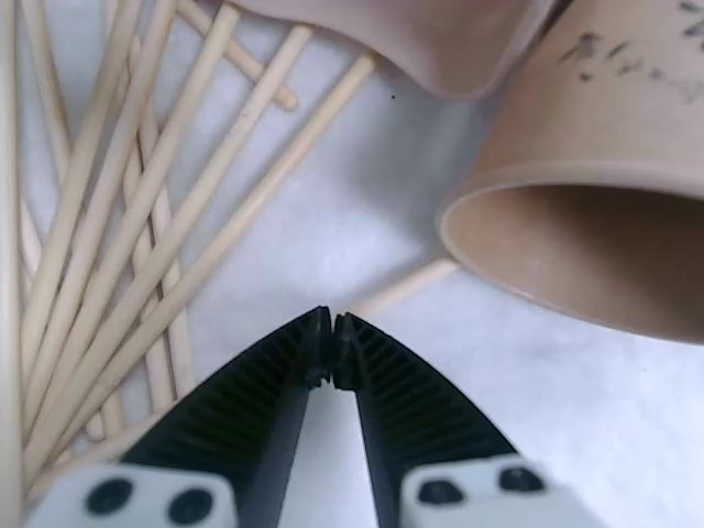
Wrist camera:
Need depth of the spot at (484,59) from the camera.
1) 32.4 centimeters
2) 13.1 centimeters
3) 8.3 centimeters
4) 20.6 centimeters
2

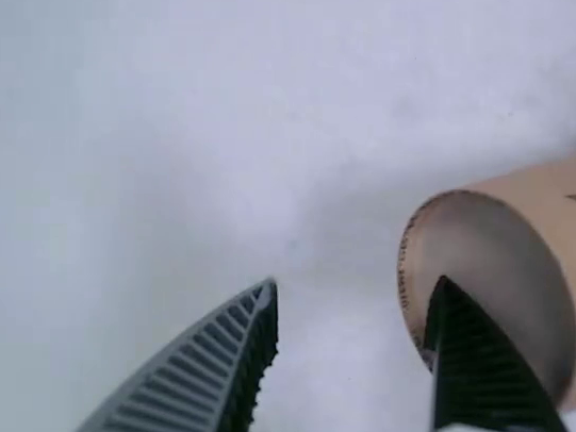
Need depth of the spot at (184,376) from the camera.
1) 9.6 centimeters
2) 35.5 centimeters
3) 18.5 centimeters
1

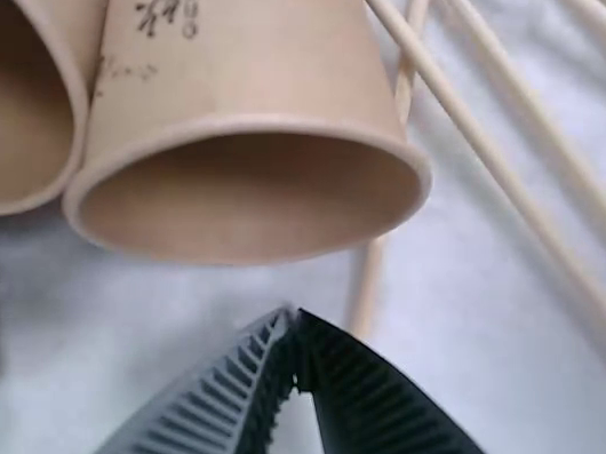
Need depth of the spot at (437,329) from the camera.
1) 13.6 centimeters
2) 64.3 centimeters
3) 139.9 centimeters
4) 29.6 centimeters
1

